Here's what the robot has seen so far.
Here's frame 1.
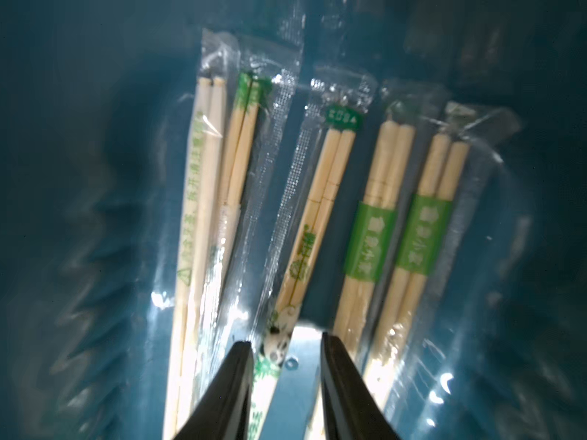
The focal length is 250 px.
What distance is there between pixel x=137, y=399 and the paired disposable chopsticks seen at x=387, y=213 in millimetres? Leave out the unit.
135

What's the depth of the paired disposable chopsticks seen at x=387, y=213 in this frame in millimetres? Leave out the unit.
93

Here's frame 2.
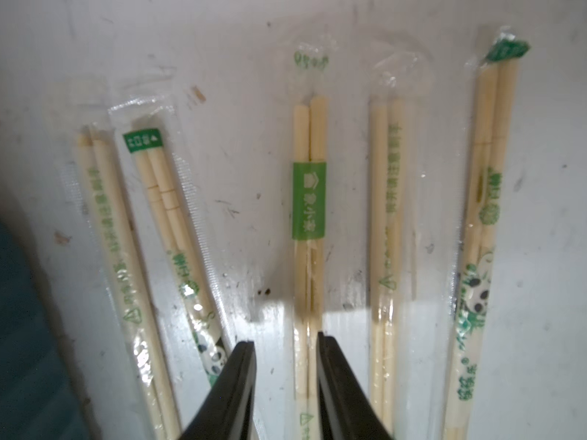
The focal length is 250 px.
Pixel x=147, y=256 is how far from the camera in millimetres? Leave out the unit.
94

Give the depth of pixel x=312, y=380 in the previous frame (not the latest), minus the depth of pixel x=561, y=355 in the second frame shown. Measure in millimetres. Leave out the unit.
-21

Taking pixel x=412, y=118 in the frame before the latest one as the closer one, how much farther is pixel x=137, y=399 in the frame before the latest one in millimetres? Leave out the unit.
20

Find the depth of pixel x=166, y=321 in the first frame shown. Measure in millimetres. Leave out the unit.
104

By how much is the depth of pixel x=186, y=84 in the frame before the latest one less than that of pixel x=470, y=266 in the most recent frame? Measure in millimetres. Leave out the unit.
23

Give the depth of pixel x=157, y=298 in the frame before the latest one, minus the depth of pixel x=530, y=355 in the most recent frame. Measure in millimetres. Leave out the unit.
-23

